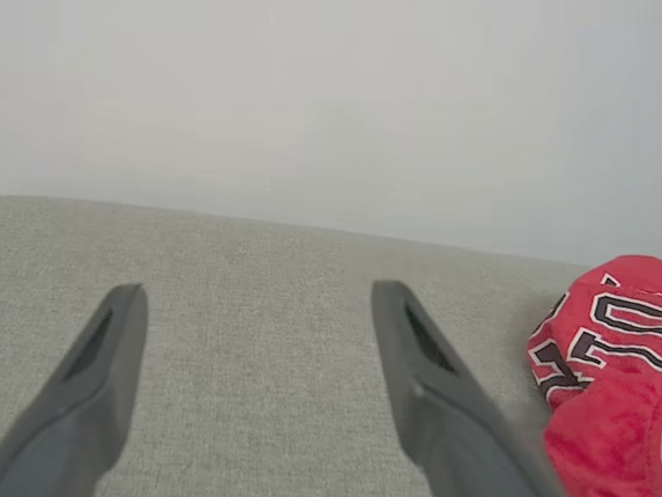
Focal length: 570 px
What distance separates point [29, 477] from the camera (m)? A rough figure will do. roughly 0.06 meters
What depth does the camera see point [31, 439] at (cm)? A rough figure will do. roughly 7 centimeters
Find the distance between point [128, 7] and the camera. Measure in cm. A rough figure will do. roughly 49 centimeters
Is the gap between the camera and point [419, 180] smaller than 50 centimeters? no
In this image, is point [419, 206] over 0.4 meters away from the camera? yes
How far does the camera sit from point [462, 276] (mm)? roughly 420 millimeters
